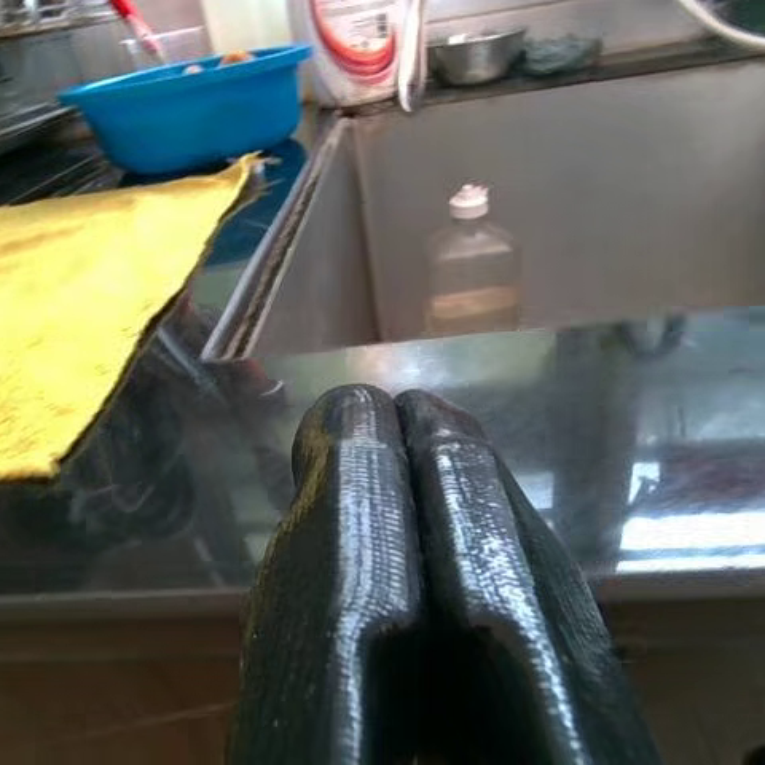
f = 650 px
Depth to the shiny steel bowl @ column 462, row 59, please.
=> Approx. 21.3 in.
